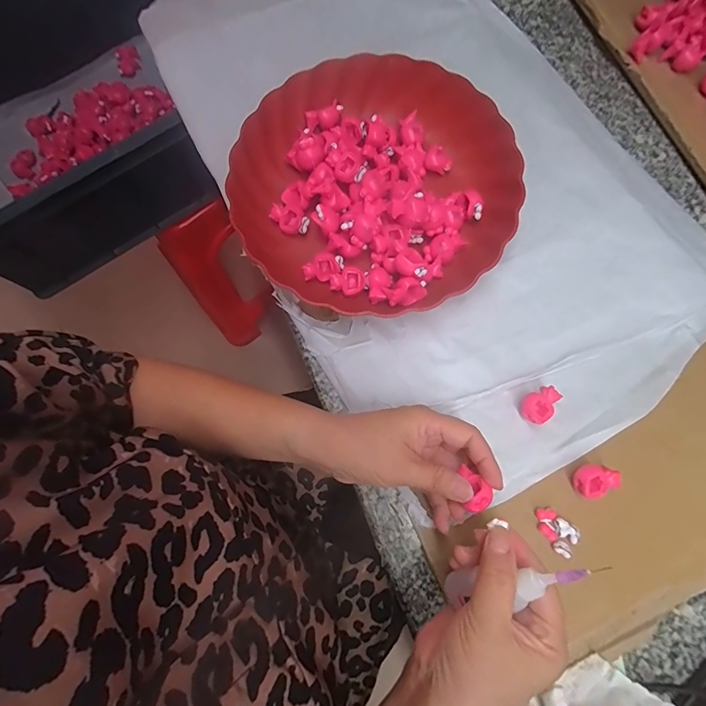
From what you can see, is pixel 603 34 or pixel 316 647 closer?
pixel 316 647

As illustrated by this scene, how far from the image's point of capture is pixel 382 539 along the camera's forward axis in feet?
1.078

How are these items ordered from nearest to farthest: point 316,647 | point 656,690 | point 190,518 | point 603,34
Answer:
point 190,518 < point 316,647 < point 656,690 < point 603,34

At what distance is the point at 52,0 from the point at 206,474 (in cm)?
79.1

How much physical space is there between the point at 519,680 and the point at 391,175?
378mm

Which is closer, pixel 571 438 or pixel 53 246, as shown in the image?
pixel 571 438

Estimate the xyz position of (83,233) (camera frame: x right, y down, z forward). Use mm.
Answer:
(-402, -177, 596)

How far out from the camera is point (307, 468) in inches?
17.82

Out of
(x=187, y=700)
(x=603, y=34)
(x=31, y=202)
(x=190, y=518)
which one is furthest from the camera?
(x=31, y=202)

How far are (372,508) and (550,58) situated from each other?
0.490m

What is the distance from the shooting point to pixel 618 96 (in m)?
0.414

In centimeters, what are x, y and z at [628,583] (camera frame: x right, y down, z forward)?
(21.7, 18.1, 31.5)

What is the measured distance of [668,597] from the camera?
1.028ft

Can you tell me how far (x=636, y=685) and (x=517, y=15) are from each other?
0.631 m

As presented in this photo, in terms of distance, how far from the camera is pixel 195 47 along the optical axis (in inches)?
16.78

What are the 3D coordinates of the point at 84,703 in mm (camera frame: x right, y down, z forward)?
(-89, 116, 132)

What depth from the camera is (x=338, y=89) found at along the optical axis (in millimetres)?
377

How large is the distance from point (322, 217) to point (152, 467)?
0.232 meters

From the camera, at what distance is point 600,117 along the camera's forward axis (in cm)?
40.8

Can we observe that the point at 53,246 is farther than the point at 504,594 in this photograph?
Yes

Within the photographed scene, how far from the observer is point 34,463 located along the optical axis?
0.188 meters

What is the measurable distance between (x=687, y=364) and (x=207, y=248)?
2.327 ft

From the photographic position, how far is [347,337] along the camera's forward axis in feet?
1.158
